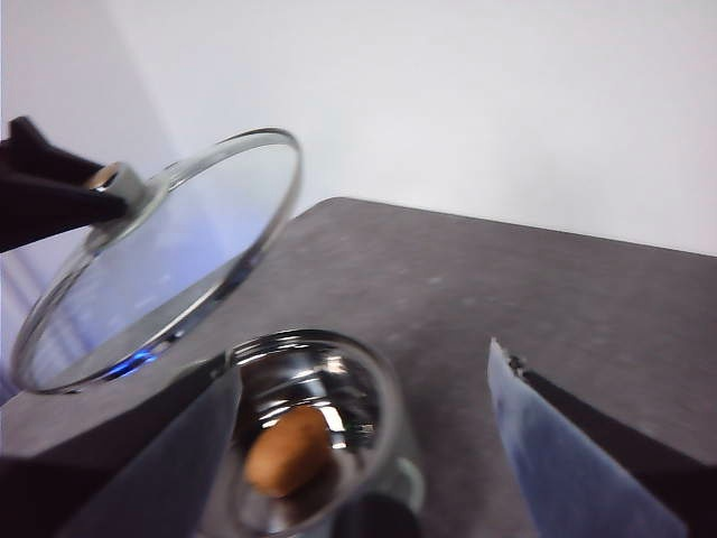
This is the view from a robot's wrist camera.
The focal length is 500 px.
Give me the range from the camera to the uncovered steamer at (x=337, y=376). I need it in cm.

approximately 51.8 cm

How far does the point at (x=336, y=371) sit from the point at (x=105, y=114)? I need it in cm.

approximately 120.6 cm

Find the distance between the point at (x=502, y=305) and the camera. I need it in cm.

approximately 70.3 cm

Any idea how far the uncovered steamer at (x=337, y=376) is from the point at (x=533, y=285)? I need it in cm.

approximately 34.9 cm

